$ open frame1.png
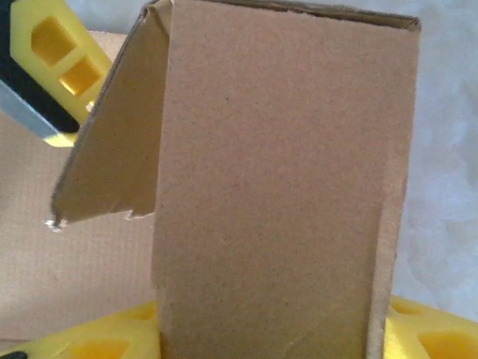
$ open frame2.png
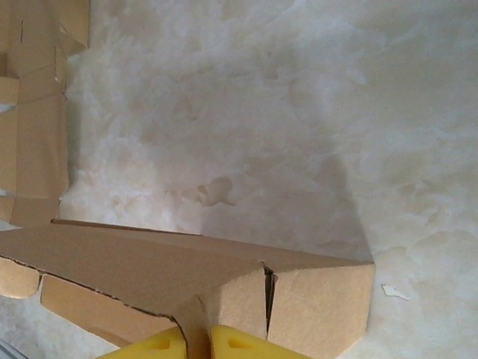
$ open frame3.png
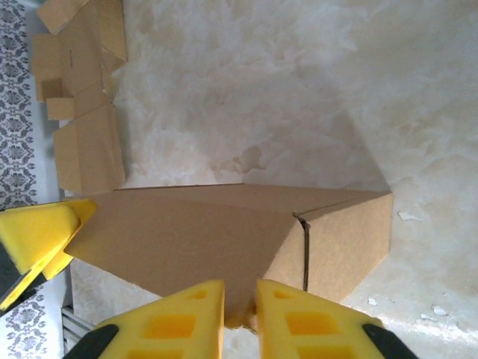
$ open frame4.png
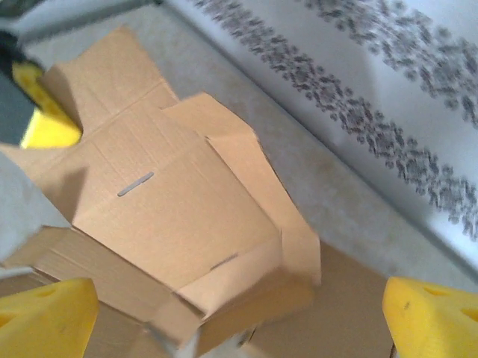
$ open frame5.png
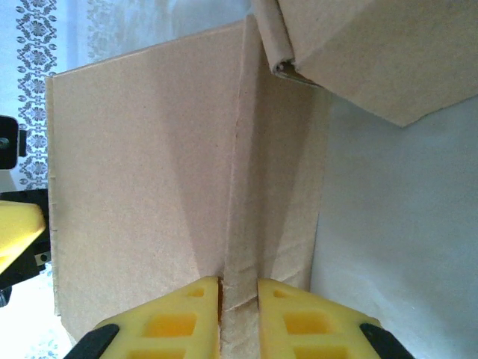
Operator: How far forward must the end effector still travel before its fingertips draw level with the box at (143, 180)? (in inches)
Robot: 1.5 inches from the fingertips.
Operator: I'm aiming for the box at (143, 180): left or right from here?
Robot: Confirmed: left.
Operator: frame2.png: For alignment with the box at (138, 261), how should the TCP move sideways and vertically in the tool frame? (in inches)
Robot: You'd go 0.9 inches left and 0.1 inches up.
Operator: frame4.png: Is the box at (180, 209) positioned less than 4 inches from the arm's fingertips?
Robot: nope
